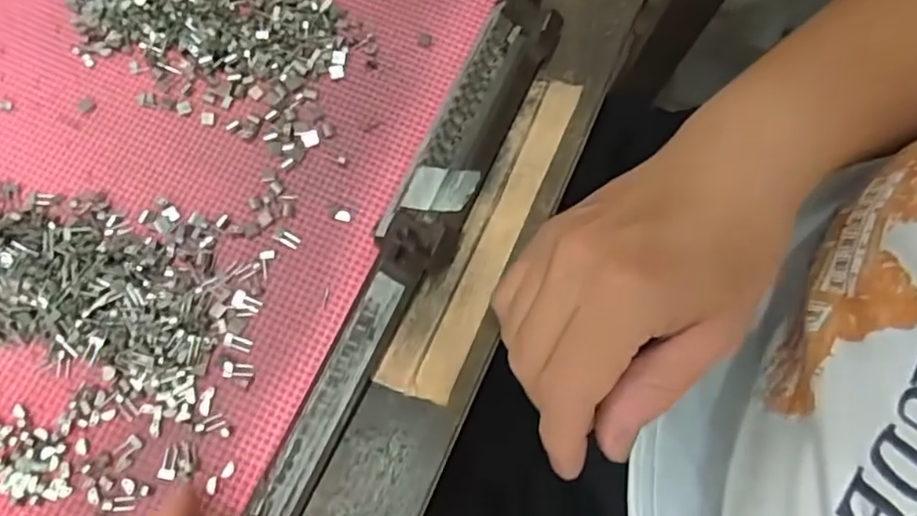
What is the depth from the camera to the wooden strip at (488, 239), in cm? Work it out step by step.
Opposite edges: (563, 82), (406, 397)
True size across the line of sight ≈ 16.9 cm
Size in the image = √((563 − 406)² + (397 − 82)²) = 352 px
Focal length ≈ 620 px
Distance = focal length × true size ÷ size in the image = 620 × 16.9 ÷ 352 = 29.8 cm
